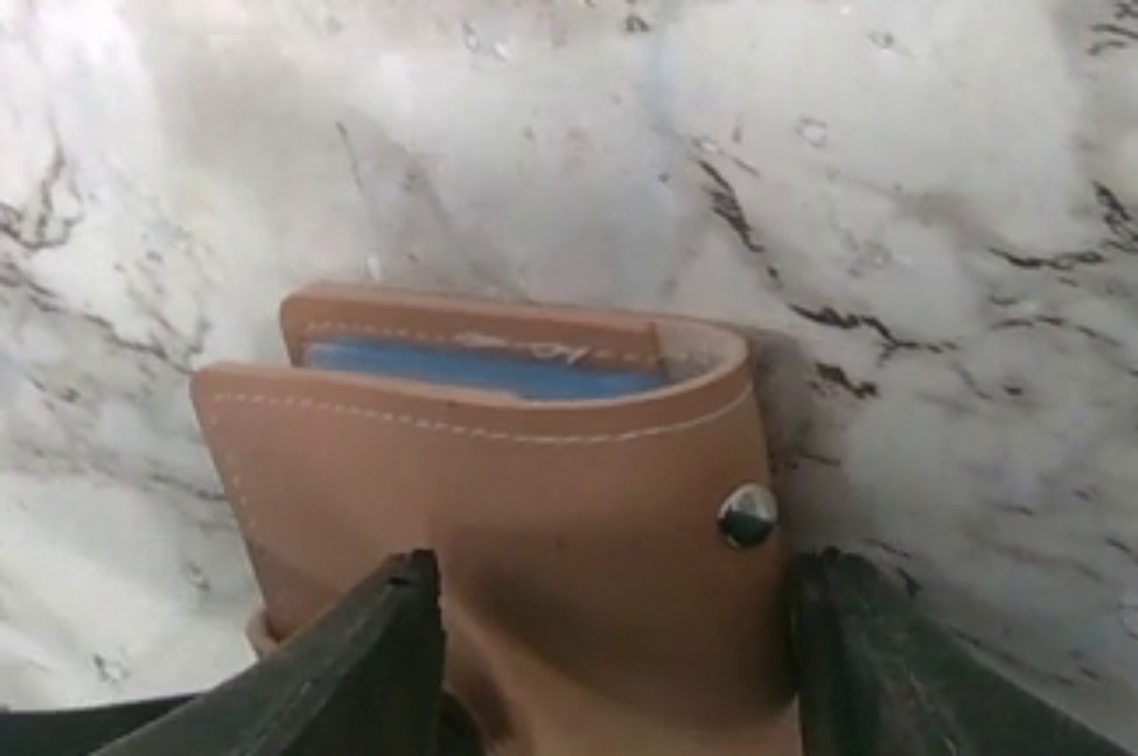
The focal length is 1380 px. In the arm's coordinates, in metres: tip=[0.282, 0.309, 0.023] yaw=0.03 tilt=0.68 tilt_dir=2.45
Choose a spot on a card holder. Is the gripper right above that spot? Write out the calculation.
Card holder: at (569, 575)
Spot straight below the gripper: (629, 588)
Gap right in the image ≈ -0.001 m
Gap up in the image ≈ 0.007 m
Image right, in the arm's axes = (cos(yaw), sin(yaw)) = (cos(0.03), sin(0.03)) = (1.000, 0.030)
Image up, in the arm's axes = (-sin(yaw), cos(yaw)) = (-0.030, 1.000)
Move = gap right * image right + gap up * image up = -0.001 * (1.000, 0.030) + 0.007 * (-0.030, 1.000) = (-0.001, 0.007) m
Goal = tip + move = (0.282, 0.309) + (-0.001, 0.007) = (0.281, 0.316) m
Length of the move = sqrt((-0.001)^2 + 0.007^2) = 0.007 m
Lined up (within 0.02 m)? 0.007 < 0.02, so yes
